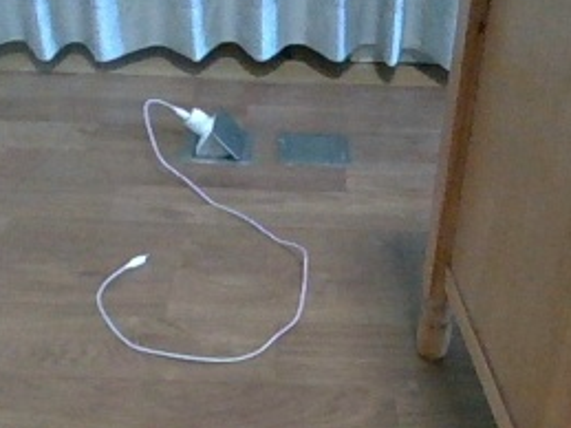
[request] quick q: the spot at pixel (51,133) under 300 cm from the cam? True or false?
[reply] True
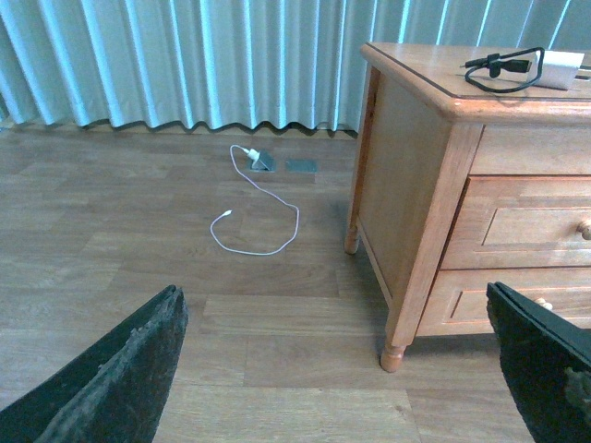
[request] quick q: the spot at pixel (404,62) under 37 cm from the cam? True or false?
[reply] False
